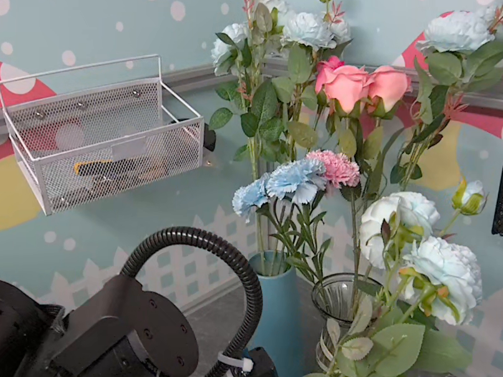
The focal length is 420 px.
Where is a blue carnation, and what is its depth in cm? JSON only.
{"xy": [298, 179], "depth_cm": 47.5}
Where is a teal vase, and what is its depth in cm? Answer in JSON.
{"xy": [277, 334], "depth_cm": 62.3}
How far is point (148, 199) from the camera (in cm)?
80.8
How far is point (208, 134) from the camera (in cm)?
68.6
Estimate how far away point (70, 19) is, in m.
0.618
